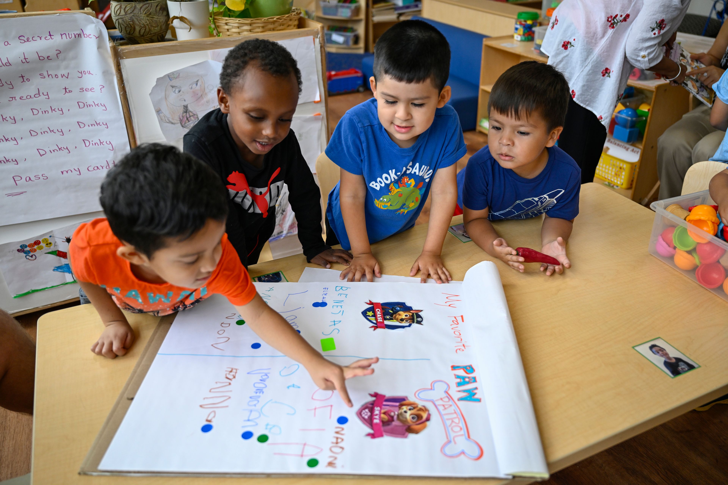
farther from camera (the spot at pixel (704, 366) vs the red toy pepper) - the red toy pepper
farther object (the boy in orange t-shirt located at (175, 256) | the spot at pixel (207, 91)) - the spot at pixel (207, 91)
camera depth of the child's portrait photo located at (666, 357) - 100.3 centimetres
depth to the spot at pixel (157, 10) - 180.6 centimetres
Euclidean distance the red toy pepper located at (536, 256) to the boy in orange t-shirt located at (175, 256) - 66.6 centimetres
